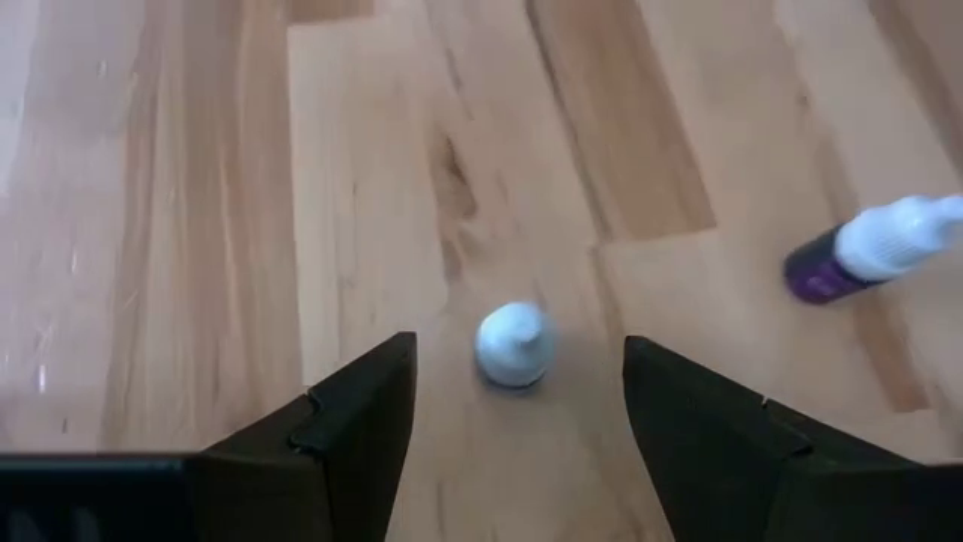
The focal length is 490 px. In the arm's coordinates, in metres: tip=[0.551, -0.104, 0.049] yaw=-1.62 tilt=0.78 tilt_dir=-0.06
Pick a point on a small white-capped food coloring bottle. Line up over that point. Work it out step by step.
Small white-capped food coloring bottle: at (513, 345)
Going straight down, the gripper lands at: (530, 360)
Error right in the picture ≈ -0.004 m
Error up in the picture ≈ 0.001 m
Picture right, in the arm's axes = (cos(yaw), sin(yaw)) = (cos(-1.62), sin(-1.62)) = (-0.049, -0.999)
Picture up, in the arm's axes = (-sin(yaw), cos(yaw)) = (0.999, -0.049)
Move = error right · picture right + error up · picture up = -0.004 · (-0.049, -0.999) + 0.001 · (0.999, -0.049) = (0.001, 0.004) m
Goal = tip + move = (0.551, -0.104) + (0.001, 0.004) = (0.552, -0.100) m
Length of the move = √(0.001² + 0.004²) = 0.004 m
Lined up to begin with (within 0.02 m)? 0.004 < 0.02, so yes
